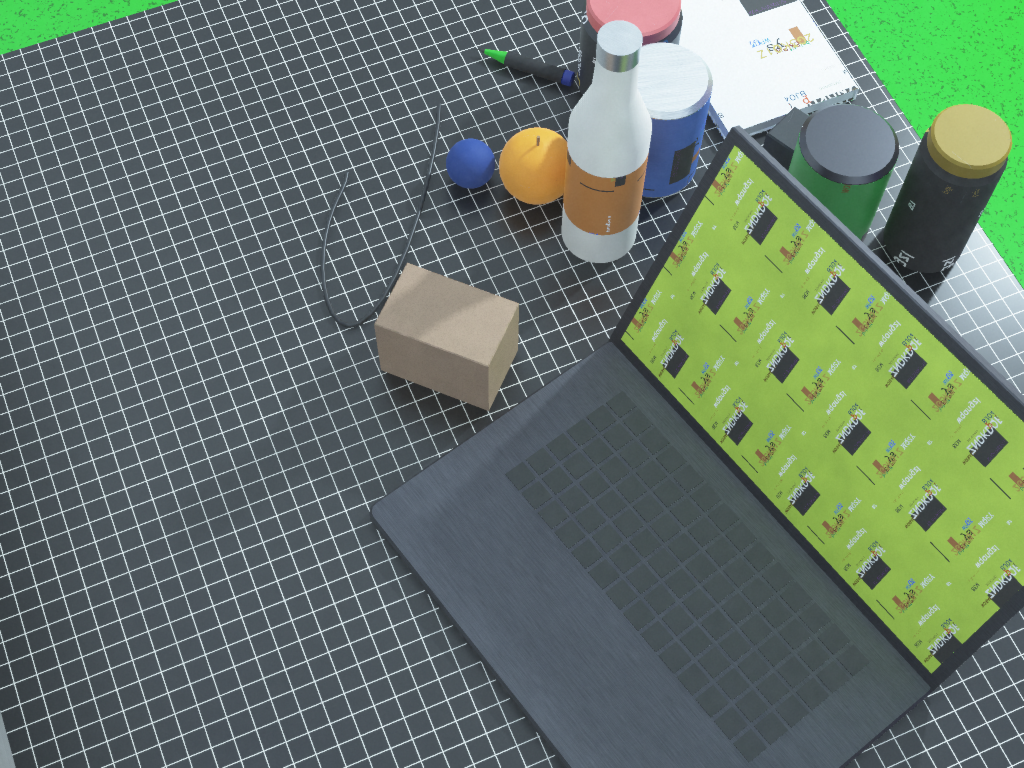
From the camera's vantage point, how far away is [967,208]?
106.9 cm

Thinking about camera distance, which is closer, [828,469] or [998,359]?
[828,469]

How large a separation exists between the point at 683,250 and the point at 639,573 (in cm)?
22.9

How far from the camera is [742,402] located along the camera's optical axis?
103.2 centimetres

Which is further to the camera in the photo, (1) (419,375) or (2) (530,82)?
(2) (530,82)

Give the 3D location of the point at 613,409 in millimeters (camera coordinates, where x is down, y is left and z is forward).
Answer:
(19, -75, 1081)

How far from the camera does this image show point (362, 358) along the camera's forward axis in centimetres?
111.4

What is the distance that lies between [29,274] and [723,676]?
0.616m

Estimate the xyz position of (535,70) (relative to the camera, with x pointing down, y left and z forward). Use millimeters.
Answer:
(-265, -20, 1233)

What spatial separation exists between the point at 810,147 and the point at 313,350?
1.322 feet

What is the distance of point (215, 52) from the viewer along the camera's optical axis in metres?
1.251

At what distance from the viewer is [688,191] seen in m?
1.188

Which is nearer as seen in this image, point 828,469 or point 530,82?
point 828,469

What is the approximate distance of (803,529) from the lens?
1.026 meters

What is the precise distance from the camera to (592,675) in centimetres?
98.9

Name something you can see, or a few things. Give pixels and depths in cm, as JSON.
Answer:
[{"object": "box", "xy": [447, 336], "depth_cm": 104.2}, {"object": "jar", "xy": [947, 187], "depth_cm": 105.1}]

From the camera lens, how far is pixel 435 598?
1015 mm

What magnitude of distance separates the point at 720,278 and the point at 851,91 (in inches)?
11.93
